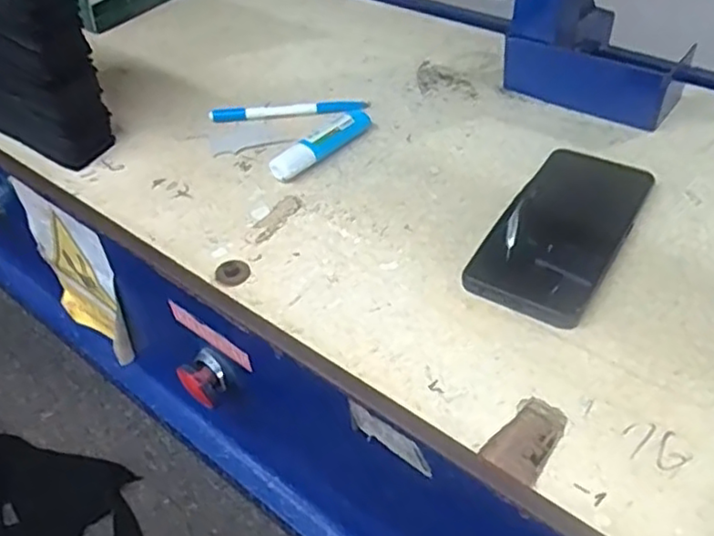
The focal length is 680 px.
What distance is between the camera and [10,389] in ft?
2.445

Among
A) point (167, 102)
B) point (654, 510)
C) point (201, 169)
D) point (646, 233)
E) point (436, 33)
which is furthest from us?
point (436, 33)

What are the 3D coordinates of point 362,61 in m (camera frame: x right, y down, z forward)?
(0.005, -0.201, 0.660)

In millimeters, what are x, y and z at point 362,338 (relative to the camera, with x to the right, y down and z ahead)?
(3, 43, 413)

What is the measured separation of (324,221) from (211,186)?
0.102 metres

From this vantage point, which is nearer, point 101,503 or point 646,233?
point 646,233

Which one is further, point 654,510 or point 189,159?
point 189,159

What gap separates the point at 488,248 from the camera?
452 mm

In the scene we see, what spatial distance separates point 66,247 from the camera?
572mm

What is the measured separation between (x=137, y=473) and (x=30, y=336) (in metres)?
0.255

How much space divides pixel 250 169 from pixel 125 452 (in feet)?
1.122

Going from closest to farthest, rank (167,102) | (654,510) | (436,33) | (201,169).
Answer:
(654,510)
(201,169)
(167,102)
(436,33)

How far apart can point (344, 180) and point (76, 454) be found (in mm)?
409

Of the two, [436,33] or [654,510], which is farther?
[436,33]

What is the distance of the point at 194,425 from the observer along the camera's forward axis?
1.910ft

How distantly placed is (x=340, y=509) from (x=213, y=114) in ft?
1.139

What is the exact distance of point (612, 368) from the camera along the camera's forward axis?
0.390m

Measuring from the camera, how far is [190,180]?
53.2cm

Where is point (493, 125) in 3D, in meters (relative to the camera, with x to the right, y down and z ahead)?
(0.114, -0.119, 0.574)

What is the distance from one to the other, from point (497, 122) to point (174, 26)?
39.7 centimetres

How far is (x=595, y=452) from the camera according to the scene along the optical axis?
0.353 m

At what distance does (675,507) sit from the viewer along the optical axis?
1.085ft

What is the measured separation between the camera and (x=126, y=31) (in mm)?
747
